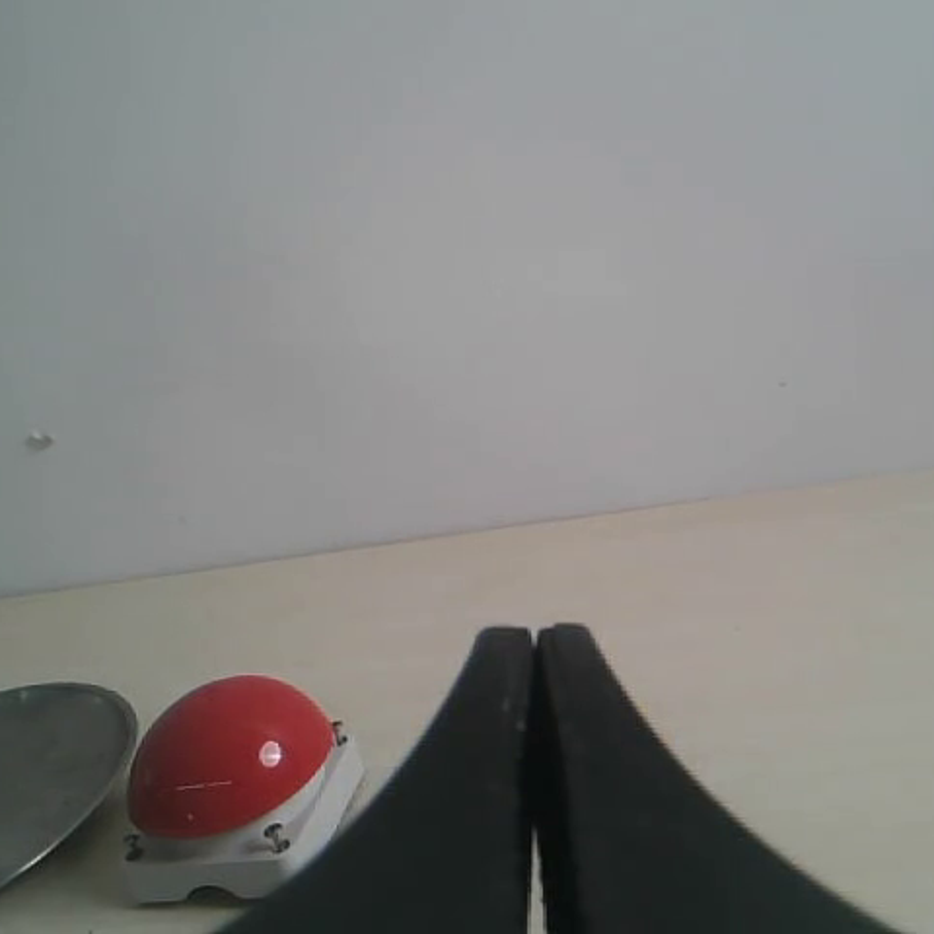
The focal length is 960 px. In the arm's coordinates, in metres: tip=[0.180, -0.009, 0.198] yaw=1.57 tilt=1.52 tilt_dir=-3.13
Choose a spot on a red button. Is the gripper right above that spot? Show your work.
Red button: at (230, 755)
Spot straight below the gripper: below the picture
Gap right in the picture ≈ -0.156 m
Gap up in the picture ≈ 0.223 m
Picture right, in the arm's axes = (cos(yaw), sin(yaw)) = (cos(1.57), sin(1.57)) = (0.001, 1.000)
Picture up, in the arm's axes = (-sin(yaw), cos(yaw)) = (-1.000, 0.001)
Move = gap right × picture right + gap up × picture up = -0.156 × (0.001, 1.000) + 0.223 × (-1.000, 0.001) = (-0.223, -0.156) m
Goal = tip + move = (0.180, -0.009) + (-0.223, -0.156) = (-0.043, -0.165) m
Distance to move = √((-0.223)² + (-0.156)²) = 0.272 m
Lined up (within 0.02 m)? 0.272 ≥ 0.02, so no
